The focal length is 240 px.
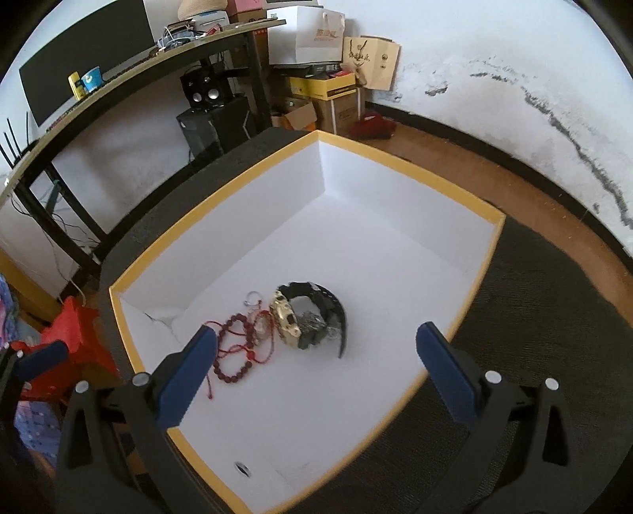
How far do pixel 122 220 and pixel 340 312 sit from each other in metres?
1.345

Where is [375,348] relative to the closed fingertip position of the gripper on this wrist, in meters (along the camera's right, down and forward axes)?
(0.056, 0.052, 0.095)

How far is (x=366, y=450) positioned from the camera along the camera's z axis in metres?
0.169

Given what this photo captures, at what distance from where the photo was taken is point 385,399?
0.637ft

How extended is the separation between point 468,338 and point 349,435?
0.159 metres

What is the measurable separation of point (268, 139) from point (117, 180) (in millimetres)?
988

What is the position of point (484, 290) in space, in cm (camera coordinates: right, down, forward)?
(20.3, 3.8, 24.3)

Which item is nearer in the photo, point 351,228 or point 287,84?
point 351,228

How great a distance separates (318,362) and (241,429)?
0.108 m

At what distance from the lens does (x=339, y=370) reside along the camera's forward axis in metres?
0.217

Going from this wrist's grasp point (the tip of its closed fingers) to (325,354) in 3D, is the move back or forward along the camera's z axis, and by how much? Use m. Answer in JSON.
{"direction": "forward", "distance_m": 0.099}

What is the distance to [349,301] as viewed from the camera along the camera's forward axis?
10.11 inches

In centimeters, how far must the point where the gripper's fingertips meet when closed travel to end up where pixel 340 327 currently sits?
11.8

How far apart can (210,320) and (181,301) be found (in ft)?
0.146

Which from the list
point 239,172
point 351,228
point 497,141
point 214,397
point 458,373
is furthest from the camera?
point 497,141

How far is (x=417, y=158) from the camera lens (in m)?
1.126

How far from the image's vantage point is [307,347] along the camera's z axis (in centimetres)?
22.5

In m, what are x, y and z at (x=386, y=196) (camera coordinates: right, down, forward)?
(0.081, -0.074, 0.270)

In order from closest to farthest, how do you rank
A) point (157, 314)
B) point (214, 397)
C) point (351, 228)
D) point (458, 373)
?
point (458, 373)
point (214, 397)
point (157, 314)
point (351, 228)

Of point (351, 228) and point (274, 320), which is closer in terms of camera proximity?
point (274, 320)

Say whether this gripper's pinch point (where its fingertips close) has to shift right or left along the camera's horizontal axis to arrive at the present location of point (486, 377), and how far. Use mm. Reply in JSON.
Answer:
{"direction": "right", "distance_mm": 58}

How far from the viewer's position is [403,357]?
0.215 metres

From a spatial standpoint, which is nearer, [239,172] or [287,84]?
[239,172]

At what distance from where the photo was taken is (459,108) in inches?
39.72

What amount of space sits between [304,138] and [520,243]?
1.134 feet

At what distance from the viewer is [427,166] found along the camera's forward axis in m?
1.087

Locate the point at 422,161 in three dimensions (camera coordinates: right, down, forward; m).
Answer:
(0.550, -0.514, 1.113)
